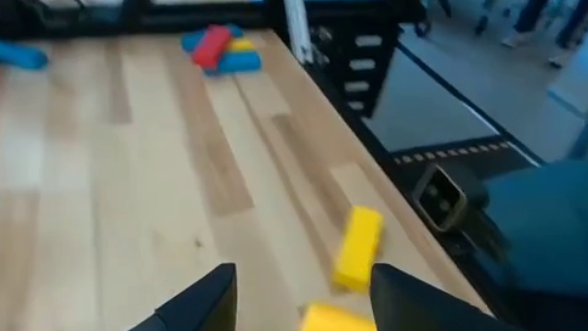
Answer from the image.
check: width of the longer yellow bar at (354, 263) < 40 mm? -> yes
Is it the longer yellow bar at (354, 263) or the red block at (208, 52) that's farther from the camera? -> red block
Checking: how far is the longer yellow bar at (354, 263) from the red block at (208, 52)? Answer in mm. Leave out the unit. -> 335
